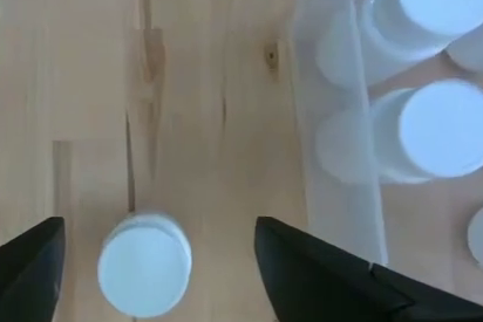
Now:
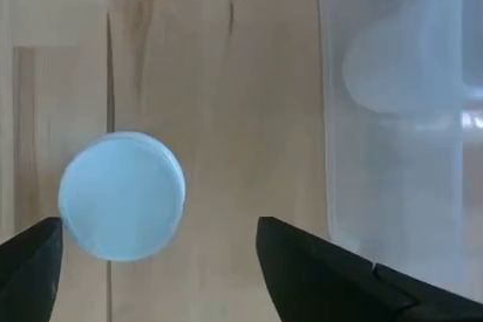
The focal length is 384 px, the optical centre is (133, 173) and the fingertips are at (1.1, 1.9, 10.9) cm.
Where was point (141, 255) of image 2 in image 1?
[159, 312]
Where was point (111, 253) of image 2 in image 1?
[137, 313]
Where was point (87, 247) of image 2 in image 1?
[115, 304]
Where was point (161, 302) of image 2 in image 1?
out of view
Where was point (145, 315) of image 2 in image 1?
out of view
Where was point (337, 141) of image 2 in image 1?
[315, 204]
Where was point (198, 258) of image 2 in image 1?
[208, 308]
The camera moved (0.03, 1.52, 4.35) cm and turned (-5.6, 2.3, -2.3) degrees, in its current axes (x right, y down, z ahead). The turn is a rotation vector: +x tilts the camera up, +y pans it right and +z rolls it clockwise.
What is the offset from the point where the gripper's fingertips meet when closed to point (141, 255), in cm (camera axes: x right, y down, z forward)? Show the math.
In image 1: (159, 312)
Lens distortion: small, but the parallax is too slight for a reliable depth
Depth by eye ≈ 11.0 cm
Right of the camera = (x - centre x) * depth / focal length = (141 - 133) * 11.0 / 384 = 0.2 cm
Down from the camera = (y - centre y) * depth / focal length = (255 - 173) * 11.0 / 384 = 2.3 cm
Offset = (right, down, depth) - fingertips = (0.2, 2.3, 11.0) - (1.1, 1.9, 10.9) = (-0.9, 0.4, 0.1) cm
Between the fingers? yes
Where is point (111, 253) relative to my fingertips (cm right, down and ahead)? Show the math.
In image 1: (137, 313)
Lens distortion: small, but the parallax is too slight for a reliable depth
Depth by eye ≈ 10.9 cm
Right of the camera = (x - centre x) * depth / focal length = (111 - 133) * 10.9 / 384 = -0.6 cm
Down from the camera = (y - centre y) * depth / focal length = (253 - 173) * 10.9 / 384 = 2.3 cm
Offset = (right, down, depth) - fingertips = (-0.6, 2.3, 10.9) - (1.1, 1.9, 10.9) = (-1.7, 0.4, 0.0) cm
Between the fingers? yes
